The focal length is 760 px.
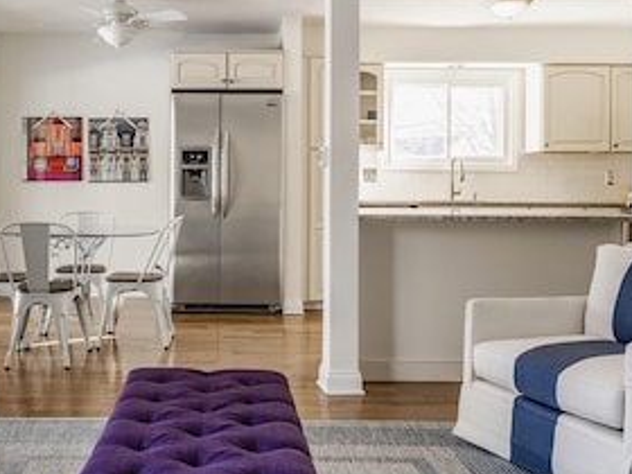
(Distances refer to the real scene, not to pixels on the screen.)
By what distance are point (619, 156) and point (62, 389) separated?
5239mm

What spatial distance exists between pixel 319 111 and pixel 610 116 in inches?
95.7

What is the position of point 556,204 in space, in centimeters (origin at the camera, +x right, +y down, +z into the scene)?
(208, -31, 696)

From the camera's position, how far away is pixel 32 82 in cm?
646

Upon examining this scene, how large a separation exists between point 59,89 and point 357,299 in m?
3.90

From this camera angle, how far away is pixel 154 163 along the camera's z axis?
261 inches

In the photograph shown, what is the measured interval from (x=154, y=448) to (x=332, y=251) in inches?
85.8

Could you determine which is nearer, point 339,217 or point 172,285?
point 339,217

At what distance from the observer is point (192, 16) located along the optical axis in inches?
235

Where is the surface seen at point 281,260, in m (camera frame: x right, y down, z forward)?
(-0.31, 0.19, 6.34)

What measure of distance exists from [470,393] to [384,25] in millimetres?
4155

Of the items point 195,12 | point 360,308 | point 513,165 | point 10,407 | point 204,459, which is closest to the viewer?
point 204,459

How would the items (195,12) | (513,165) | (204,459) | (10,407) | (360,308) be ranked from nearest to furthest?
(204,459) → (10,407) → (360,308) → (195,12) → (513,165)

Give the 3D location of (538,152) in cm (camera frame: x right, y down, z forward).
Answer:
(189, -75, 678)

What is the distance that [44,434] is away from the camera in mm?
3113

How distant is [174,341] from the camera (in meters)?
5.03

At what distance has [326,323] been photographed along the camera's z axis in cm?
397

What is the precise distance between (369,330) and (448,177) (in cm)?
302

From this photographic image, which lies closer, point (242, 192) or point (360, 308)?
point (360, 308)

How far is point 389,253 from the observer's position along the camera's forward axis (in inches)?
164

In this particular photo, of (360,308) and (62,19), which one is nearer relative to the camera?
(360,308)

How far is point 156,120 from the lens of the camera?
6591mm

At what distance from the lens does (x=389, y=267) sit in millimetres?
4170
